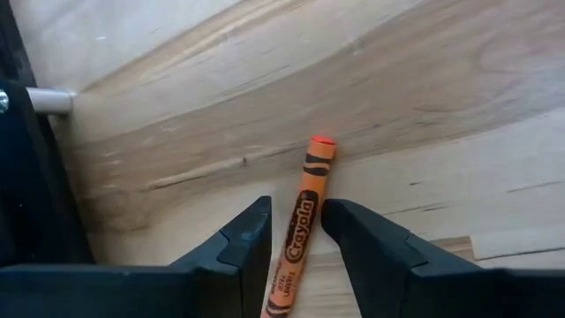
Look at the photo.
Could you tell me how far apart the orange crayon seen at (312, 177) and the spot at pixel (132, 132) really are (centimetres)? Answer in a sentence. It comes to 8.2cm.
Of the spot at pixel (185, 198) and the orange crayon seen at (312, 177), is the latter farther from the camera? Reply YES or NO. NO
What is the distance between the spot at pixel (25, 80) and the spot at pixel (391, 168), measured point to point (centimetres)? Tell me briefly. 17.5cm or so.
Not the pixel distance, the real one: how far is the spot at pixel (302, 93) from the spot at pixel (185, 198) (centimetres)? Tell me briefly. About 6.5cm, straight-line.
